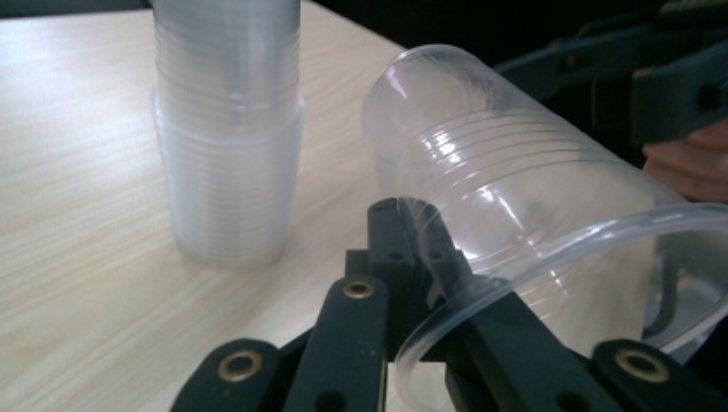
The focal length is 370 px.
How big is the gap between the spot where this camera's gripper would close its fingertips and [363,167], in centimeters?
21.4

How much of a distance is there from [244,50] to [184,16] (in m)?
0.023

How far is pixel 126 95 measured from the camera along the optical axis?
320 mm

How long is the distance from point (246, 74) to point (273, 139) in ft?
0.110

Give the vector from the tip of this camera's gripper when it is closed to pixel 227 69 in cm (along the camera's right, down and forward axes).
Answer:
(-6.2, -6.0, 3.0)

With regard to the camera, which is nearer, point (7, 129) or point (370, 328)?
point (370, 328)

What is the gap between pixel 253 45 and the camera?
0.144m

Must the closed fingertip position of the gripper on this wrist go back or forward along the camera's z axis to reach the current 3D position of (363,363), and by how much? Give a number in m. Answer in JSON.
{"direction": "back", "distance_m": 0.059}

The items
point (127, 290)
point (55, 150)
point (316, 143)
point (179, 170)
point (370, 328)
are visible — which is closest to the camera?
point (370, 328)

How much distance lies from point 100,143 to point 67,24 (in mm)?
218

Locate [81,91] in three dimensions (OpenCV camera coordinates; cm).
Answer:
(-23.7, -9.6, 31.0)

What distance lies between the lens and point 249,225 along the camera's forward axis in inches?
7.90

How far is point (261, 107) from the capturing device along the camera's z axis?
15.9 centimetres

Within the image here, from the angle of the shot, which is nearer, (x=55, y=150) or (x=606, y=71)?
(x=606, y=71)

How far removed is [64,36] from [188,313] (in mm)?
348

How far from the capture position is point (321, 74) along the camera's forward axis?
17.22 inches

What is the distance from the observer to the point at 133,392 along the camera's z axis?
16.5 cm

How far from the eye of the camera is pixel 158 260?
0.214 metres

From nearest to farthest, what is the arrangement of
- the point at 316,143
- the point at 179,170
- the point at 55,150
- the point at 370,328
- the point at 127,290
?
the point at 370,328, the point at 179,170, the point at 127,290, the point at 55,150, the point at 316,143

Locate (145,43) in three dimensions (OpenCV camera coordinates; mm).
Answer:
(-233, -173, 394)

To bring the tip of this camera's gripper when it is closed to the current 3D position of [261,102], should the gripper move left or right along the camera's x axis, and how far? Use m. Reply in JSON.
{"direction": "left", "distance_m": 0.053}

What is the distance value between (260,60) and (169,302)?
13.5cm

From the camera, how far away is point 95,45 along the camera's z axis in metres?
0.369

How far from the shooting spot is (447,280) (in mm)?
76

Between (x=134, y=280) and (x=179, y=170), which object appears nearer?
(x=179, y=170)

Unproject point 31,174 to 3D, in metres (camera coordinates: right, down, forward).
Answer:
(-0.213, -0.021, 0.237)

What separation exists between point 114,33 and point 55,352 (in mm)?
361
